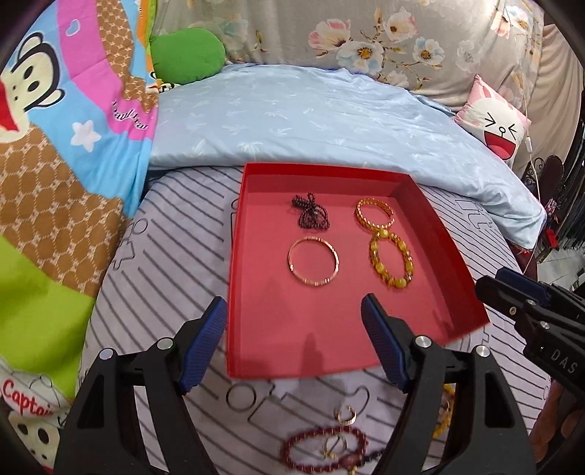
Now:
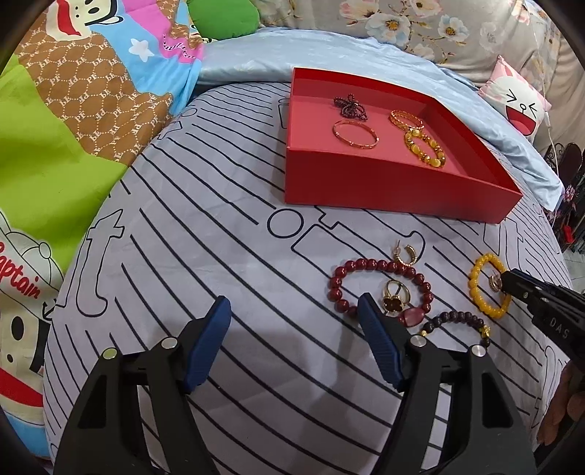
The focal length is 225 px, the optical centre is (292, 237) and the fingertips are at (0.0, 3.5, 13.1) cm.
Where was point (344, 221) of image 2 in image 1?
[292, 391]
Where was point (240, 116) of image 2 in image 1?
[189, 240]
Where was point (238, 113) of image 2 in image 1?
[188, 234]
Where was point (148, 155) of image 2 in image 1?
[108, 295]
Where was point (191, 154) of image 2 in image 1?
[146, 307]
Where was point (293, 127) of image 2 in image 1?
[243, 263]
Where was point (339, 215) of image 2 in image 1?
[288, 385]
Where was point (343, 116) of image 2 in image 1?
[301, 227]
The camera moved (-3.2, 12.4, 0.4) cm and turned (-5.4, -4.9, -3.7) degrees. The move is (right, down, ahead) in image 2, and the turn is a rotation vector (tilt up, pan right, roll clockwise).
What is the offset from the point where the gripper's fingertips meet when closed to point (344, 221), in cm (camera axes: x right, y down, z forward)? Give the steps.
Match in image 1: (292, 391)
Lens distortion: too large to triangulate
Estimated depth ~ 16.1 cm
Right of the camera = (x - centre x) * depth / focal length = (344 - 292) * 16.1 / 225 = 3.7 cm
Down from the camera = (y - centre y) * depth / focal length = (221 - 237) * 16.1 / 225 = -1.1 cm
Offset = (right, down, depth) - fingertips = (3.7, -1.1, 16.1) - (0.0, 3.5, 13.1) = (3.7, -4.6, 3.0) cm
Between the fingers? no
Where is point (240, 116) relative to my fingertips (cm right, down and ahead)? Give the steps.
Match in image 1: (189, 240)
Lens distortion: too large to triangulate
Estimated depth ~ 24.5 cm
Right of the camera ~ -6.5 cm
Down from the camera ~ -15.0 cm
Offset = (right, down, depth) - fingertips = (-6.5, -15.0, 24.5) - (0.0, 3.5, 13.1) = (-6.5, -18.5, 11.4) cm
Between the fingers? no
